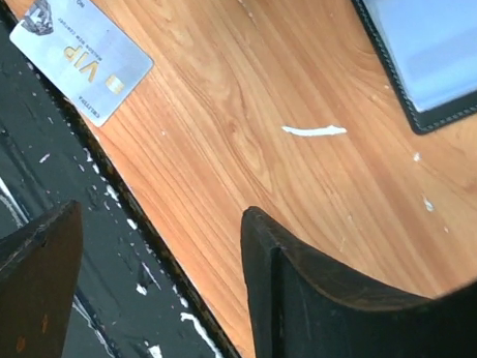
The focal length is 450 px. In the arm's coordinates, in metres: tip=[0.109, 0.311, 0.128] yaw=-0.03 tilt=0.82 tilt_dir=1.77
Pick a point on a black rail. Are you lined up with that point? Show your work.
Black rail: pixel (72, 158)
Where the gripper would land, going straight down: (217, 171)
Gap right in the image ≈ -0.093 m
Gap up in the image ≈ 0.007 m
Image right, in the arm's axes = (cos(yaw), sin(yaw)) = (cos(-0.03), sin(-0.03)) = (1.000, -0.030)
Image up, in the arm's axes = (-sin(yaw), cos(yaw)) = (0.030, 1.000)
Move = gap right × image right + gap up × image up = -0.093 × (1.000, -0.030) + 0.007 × (0.030, 1.000) = (-0.093, 0.010) m
Target = tip + move = (0.109, 0.311) + (-0.093, 0.010) = (0.016, 0.321) m
Distance to move = √((-0.093)² + 0.010²) = 0.094 m
Lined up (within 0.02 m)? 0.094 ≥ 0.02, so no
